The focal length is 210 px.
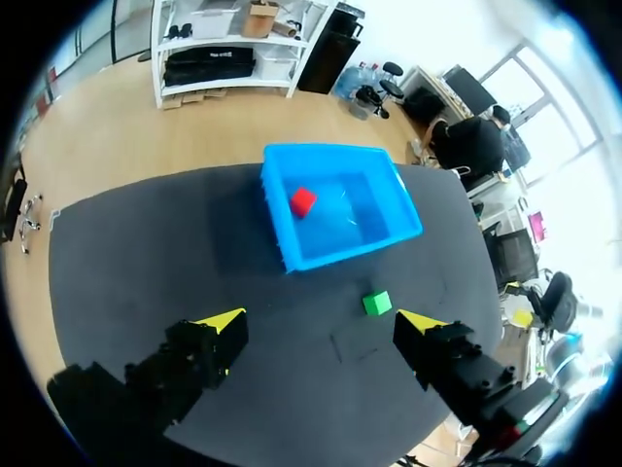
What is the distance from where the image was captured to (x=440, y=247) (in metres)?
0.434

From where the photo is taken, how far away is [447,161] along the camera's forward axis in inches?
56.93

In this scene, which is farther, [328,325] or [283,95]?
[283,95]

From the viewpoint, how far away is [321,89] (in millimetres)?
1587

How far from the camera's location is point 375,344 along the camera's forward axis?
290 mm

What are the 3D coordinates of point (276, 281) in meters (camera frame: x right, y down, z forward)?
(-0.058, 0.058, 0.266)

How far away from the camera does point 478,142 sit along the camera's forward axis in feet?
3.592

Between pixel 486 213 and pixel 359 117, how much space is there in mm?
2196

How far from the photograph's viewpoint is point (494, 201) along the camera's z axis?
2.062 m

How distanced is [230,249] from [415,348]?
0.801 feet

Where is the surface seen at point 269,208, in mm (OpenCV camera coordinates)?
(-73, -43, 290)

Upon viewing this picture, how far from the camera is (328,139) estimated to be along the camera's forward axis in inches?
56.86

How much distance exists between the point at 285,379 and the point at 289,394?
24 millimetres

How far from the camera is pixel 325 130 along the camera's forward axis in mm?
1469

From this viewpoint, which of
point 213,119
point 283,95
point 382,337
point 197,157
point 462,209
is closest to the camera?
point 382,337

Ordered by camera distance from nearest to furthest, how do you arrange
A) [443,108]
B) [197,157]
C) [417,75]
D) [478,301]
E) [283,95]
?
[478,301] → [197,157] → [283,95] → [417,75] → [443,108]

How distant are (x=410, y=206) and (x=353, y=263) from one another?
136 millimetres

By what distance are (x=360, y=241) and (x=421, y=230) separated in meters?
0.106

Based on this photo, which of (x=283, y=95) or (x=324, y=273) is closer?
(x=324, y=273)

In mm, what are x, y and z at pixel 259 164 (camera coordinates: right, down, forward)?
(-101, -120, 312)

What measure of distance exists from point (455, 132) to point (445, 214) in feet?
4.329

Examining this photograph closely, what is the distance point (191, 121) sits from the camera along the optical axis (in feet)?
3.422

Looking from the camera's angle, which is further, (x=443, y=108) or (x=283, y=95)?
(x=443, y=108)
